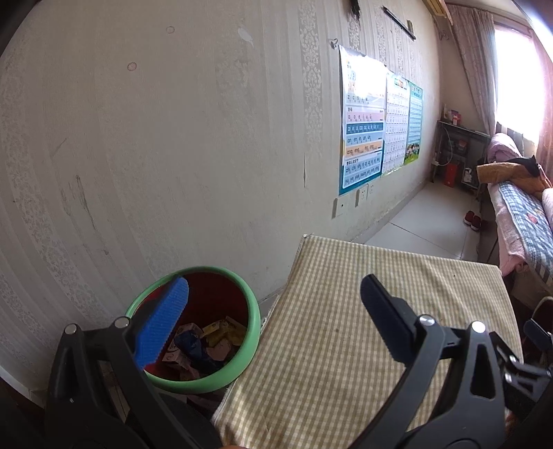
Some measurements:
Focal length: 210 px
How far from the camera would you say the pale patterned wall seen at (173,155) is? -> 39.4 centimetres.
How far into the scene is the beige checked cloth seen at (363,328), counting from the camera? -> 28.5 centimetres.
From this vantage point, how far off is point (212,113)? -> 40.8 centimetres.
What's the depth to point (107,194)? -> 33.0 centimetres.
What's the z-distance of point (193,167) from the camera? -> 43.3 centimetres.
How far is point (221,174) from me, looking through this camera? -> 48.2 centimetres.
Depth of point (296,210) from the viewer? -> 69.8 centimetres.
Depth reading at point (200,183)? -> 45.9 centimetres.
